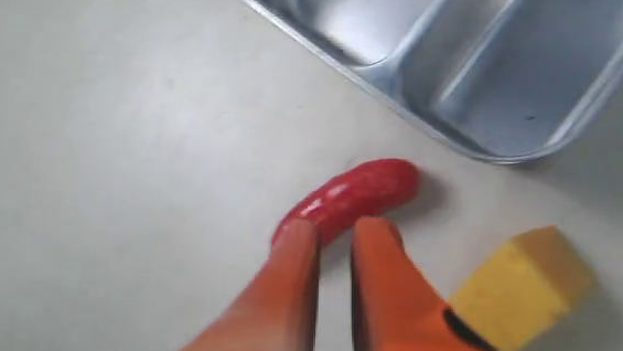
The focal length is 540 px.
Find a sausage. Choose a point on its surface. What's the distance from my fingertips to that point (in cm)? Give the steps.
Where the fingertips would meet: at (338, 258), depth ≈ 12.0 cm
Sausage: at (360, 191), depth ≈ 27.7 cm
Forward = object depth - fingertip depth = 27.7 - 12.0 = 15.7 cm
Right of the fingertips ≈ 1.0 cm
Down from the fingertips ≈ 0.7 cm
Distance = √(forward² + right² + down²) = √(15.7² + 1.0² + 0.7²) = 15.7 cm
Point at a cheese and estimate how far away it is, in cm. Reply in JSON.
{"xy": [521, 290], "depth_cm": 22.5}
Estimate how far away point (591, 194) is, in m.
0.260
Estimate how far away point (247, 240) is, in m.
0.324
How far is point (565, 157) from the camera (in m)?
0.269
